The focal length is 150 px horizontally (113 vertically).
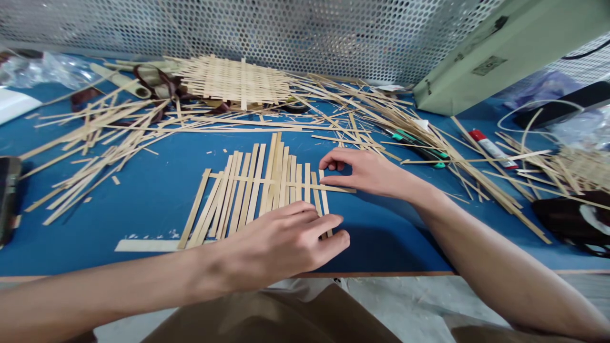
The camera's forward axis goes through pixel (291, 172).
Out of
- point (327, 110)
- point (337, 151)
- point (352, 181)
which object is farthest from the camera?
point (327, 110)

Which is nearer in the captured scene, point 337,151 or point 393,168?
point 393,168

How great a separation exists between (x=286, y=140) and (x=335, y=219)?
0.22m

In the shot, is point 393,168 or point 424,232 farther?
point 424,232

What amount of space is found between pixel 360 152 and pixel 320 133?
0.436 ft

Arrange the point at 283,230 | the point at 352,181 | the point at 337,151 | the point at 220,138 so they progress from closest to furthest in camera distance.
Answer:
the point at 283,230 < the point at 352,181 < the point at 337,151 < the point at 220,138

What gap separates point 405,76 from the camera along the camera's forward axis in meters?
0.42

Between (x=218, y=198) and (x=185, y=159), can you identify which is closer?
(x=218, y=198)

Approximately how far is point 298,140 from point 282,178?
119 mm

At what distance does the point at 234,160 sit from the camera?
26.9cm

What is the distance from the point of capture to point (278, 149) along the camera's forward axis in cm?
28.8

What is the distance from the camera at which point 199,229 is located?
0.21m

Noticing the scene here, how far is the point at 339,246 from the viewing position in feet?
0.48

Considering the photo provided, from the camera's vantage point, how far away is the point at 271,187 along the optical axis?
249 mm

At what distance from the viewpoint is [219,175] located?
253mm

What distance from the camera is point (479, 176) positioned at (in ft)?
0.94

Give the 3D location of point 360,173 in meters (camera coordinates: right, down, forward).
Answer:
(0.100, 0.002, 0.217)

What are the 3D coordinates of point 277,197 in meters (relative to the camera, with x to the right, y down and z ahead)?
(-0.022, 0.054, 0.241)

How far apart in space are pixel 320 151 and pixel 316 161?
34 millimetres

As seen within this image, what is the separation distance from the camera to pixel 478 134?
0.36 metres

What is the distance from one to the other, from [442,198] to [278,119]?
1.075ft

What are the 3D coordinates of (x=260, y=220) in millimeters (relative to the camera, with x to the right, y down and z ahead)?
(-35, 71, 167)

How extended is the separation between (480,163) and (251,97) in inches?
20.86
